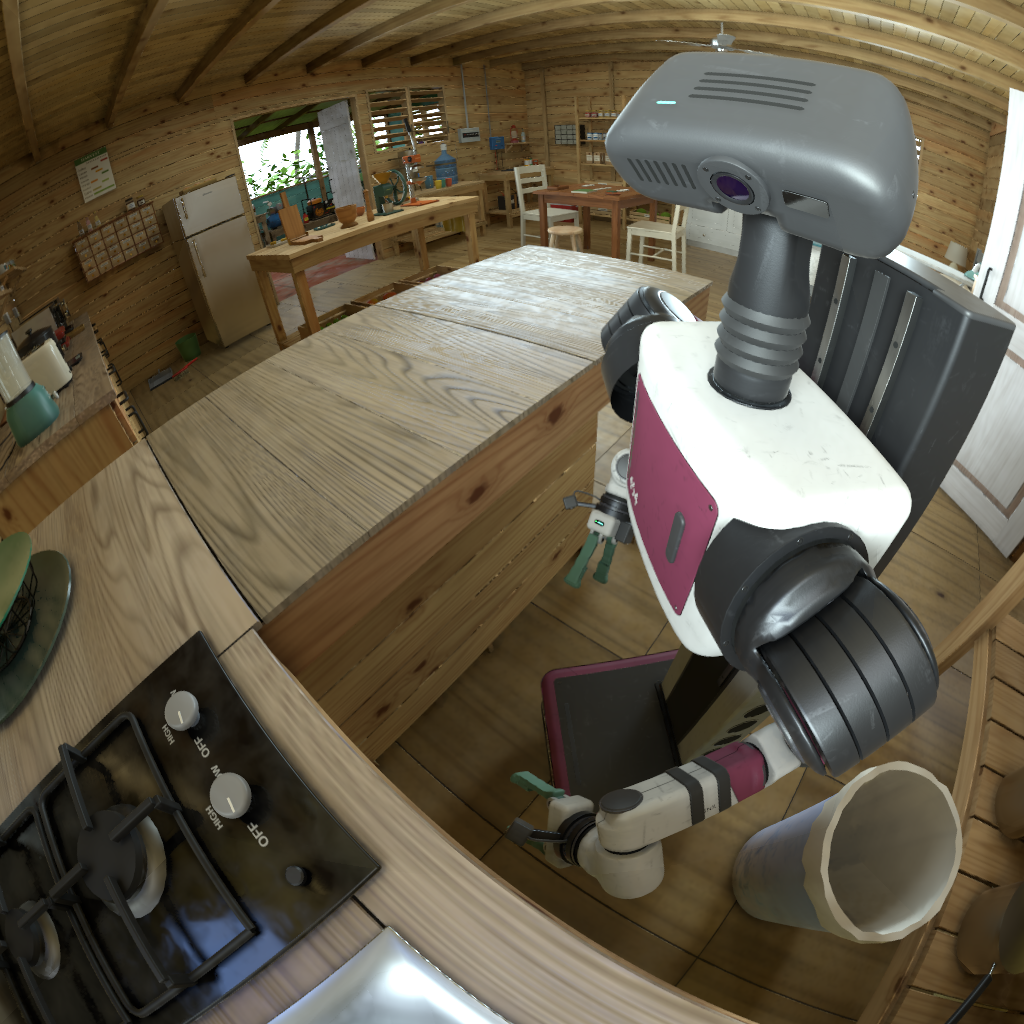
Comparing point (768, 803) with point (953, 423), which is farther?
point (768, 803)

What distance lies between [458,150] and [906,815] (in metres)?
6.798

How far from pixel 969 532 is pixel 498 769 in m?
2.292

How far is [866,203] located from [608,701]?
1.016 m

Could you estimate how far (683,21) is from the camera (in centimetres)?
196.9

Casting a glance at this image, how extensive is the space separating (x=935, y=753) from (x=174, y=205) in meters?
5.246

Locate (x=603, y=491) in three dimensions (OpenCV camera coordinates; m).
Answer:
(0.356, -0.080, 1.791)

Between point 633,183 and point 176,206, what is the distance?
4012mm

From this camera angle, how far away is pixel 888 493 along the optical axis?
0.231 metres

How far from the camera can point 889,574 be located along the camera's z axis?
53.95 inches

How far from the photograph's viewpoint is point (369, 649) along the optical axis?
845 millimetres

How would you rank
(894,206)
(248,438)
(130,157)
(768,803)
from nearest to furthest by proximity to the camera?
1. (894,206)
2. (248,438)
3. (768,803)
4. (130,157)

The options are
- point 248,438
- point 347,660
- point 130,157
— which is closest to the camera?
point 248,438

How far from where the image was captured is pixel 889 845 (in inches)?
22.23

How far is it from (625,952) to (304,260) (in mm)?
2998

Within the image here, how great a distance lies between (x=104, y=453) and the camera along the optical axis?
99.9cm

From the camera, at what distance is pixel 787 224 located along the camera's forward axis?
0.179 m

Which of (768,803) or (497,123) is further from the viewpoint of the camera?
(497,123)

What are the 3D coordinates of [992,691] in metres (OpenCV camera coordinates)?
(1.159, 0.433, 0.630)

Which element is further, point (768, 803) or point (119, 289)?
point (119, 289)

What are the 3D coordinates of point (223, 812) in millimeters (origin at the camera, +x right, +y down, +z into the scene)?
(-217, 226, 253)

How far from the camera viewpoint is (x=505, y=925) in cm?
22.6

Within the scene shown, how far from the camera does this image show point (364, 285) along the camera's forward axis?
160.14 inches
